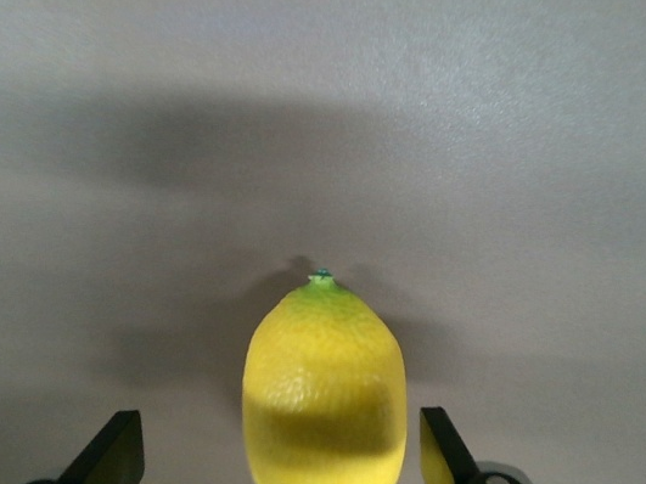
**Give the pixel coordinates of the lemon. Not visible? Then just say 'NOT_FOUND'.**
[323, 401]

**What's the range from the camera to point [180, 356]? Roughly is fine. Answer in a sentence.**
Seen from the camera, point [180, 356] lies at a depth of 8 inches.

